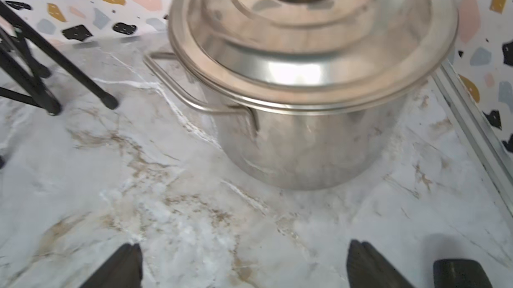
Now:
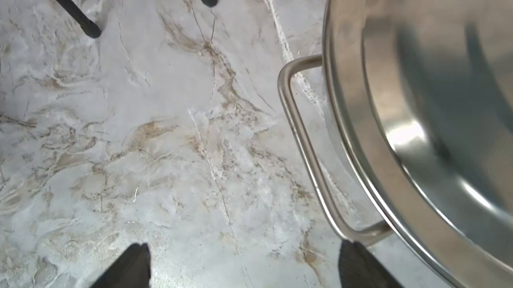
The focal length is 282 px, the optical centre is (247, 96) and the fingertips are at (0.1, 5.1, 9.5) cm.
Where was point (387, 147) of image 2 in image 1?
[214, 63]
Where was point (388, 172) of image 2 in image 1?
[220, 74]
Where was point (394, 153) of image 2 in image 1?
[220, 64]
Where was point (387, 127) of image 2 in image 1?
[210, 52]
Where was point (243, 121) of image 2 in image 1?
[154, 180]
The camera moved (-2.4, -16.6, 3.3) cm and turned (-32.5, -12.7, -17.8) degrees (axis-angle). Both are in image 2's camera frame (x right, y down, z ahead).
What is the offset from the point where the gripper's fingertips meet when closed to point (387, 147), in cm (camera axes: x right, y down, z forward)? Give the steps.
In image 1: (214, 63)
Lens distortion: small
With the camera's turn undone = (214, 63) rotated by (32.5, 12.7, 17.8) degrees = (323, -133)
Parallax in y = -133 - 147 = -280 px
Pixels from centre = -133 - 96 = -229 px
Depth = (focal length * move down - pixels from centre * move ahead) / parallax = (282 * (-16.6) - (-229) * 3.3) / (-280) = (-4681.2 - (-755.7)) / (-280) = -3925.5 / (-280) = 14.0 cm
Right of the camera = (x - centre x) * depth / focal length = (387 - 247) * 14.0 / 282 = 7.0 cm
Down from the camera = (y - centre y) * depth / focal length = (147 - 96) * 14.0 / 282 = 2.5 cm
Offset = (right, down, depth) - fingertips = (7.0, 2.5, 14.0) - (0.1, 5.1, 9.5) = (6.9, -2.6, 4.5) cm
Between the fingers? no
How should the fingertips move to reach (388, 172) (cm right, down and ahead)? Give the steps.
In image 1: (220, 74)
Lens distortion: small
With the camera's turn undone = (220, 74) rotated by (32.5, 12.7, 17.8) degrees = (325, -113)
Parallax in y = -113 - 172 = -285 px
Pixels from centre = -113 - 96 = -209 px
Depth = (focal length * move down - pixels from centre * move ahead) / parallax = (282 * (-16.6) - (-209) * 3.3) / (-285) = (-4681.2 - (-689.7)) / (-285) = -3991.5 / (-285) = 14.0 cm
Right of the camera ~ 7.0 cm
Down from the camera ~ 3.6 cm
Offset = (right, down, depth) - fingertips = (7.0, 3.6, 14.0) - (0.1, 5.1, 9.5) = (6.9, -1.5, 4.5) cm
Between the fingers? no
